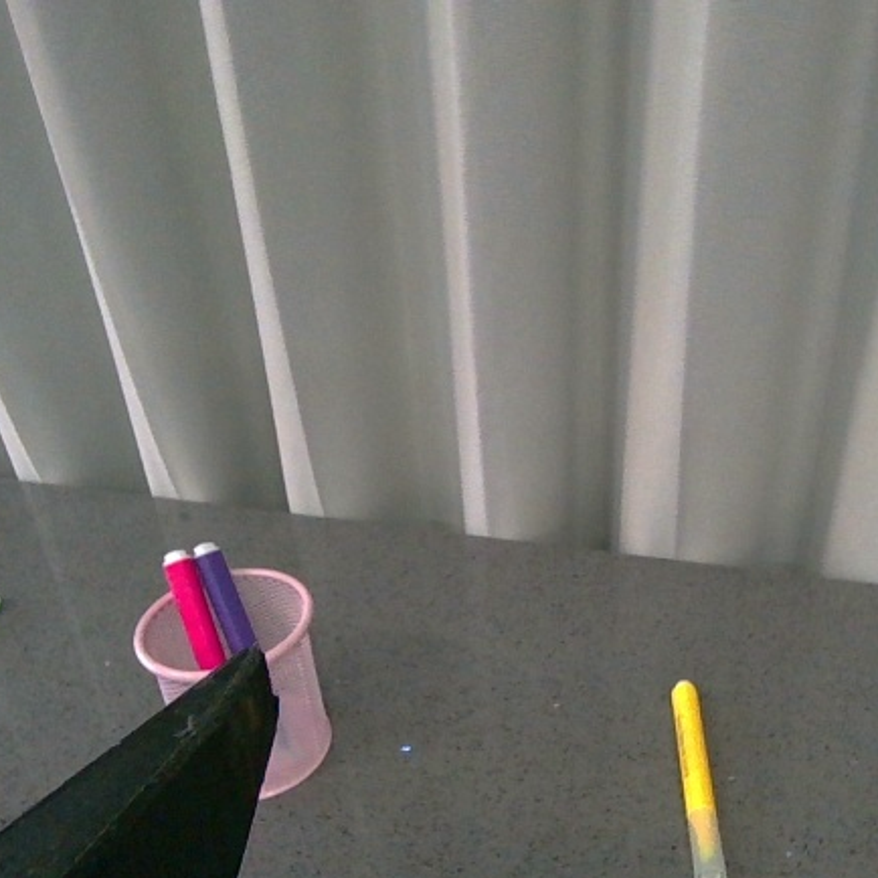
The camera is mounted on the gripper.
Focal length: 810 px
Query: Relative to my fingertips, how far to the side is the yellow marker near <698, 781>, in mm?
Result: 85 millimeters to the right.
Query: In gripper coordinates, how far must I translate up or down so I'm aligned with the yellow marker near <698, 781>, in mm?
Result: 279 millimeters down.
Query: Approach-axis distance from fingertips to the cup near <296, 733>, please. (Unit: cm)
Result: ~23.5 centimeters.
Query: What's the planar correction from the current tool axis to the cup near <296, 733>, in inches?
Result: 5.2 inches to the left, then 10.2 inches down.
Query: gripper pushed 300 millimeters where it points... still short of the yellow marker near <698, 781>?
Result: No.
